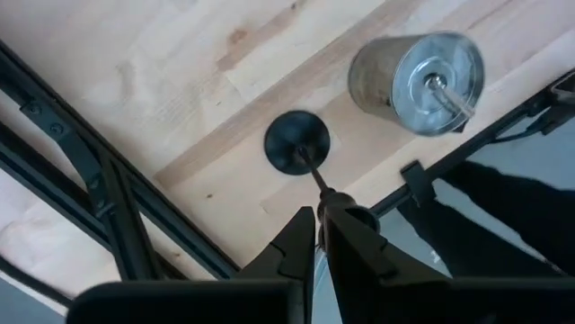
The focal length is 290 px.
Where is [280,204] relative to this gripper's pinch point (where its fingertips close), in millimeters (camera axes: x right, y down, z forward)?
(-20, 26, 220)

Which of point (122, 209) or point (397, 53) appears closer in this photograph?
point (397, 53)

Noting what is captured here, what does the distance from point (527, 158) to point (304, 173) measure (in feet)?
0.937

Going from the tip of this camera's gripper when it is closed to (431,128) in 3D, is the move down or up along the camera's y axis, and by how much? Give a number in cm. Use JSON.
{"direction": "up", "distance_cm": 4.7}

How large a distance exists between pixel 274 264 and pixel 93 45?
0.272 meters

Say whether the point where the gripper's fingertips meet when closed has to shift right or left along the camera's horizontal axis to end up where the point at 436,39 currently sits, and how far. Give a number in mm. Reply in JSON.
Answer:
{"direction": "right", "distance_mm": 90}

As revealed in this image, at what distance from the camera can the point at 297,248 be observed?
2.79 inches

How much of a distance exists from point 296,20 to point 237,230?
8.98 inches

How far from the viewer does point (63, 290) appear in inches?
12.98

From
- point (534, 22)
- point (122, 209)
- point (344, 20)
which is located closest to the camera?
point (122, 209)

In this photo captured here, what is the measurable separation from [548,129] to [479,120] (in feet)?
0.215

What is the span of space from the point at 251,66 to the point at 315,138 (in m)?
0.096

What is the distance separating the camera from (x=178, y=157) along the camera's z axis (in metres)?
0.291

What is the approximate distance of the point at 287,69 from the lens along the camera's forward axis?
0.276 m

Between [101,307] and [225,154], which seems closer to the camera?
[101,307]

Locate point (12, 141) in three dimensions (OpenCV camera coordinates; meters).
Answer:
(-0.243, -0.020, 0.252)

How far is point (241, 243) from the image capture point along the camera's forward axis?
1.117ft

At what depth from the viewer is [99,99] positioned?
10.21 inches

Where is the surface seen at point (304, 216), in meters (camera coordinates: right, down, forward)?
(0.005, 0.017, 0.094)

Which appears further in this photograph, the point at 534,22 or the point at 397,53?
the point at 534,22

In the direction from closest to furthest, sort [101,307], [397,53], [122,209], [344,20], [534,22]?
[101,307] → [397,53] → [122,209] → [344,20] → [534,22]

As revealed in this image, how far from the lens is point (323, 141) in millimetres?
308

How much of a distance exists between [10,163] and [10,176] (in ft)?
0.097

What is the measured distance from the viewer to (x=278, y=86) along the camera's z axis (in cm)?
28.1

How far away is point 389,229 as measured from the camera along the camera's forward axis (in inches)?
14.50

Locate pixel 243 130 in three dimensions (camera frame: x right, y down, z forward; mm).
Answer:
(-46, -35, 291)

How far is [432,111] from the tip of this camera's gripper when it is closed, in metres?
0.156
